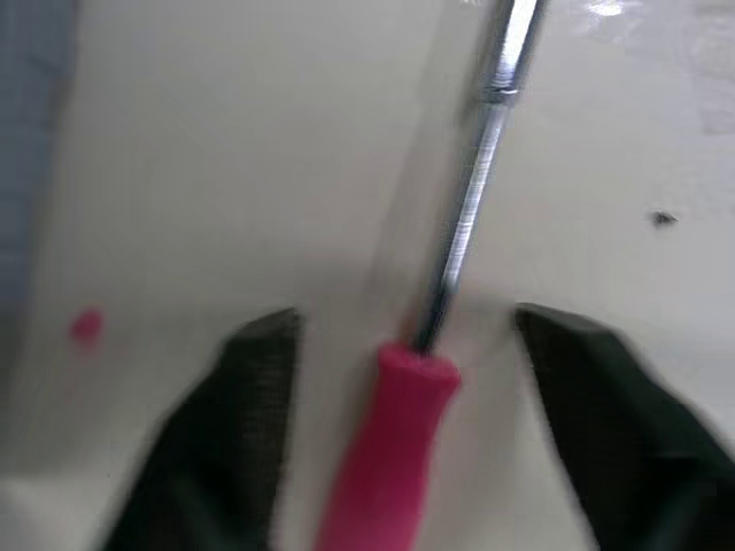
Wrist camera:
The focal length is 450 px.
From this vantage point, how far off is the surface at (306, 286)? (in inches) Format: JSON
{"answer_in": 3.8}
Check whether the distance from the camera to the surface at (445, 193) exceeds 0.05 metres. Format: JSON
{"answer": true}
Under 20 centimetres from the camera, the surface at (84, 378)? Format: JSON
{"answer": true}
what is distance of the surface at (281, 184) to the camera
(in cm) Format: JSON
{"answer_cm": 9.3}
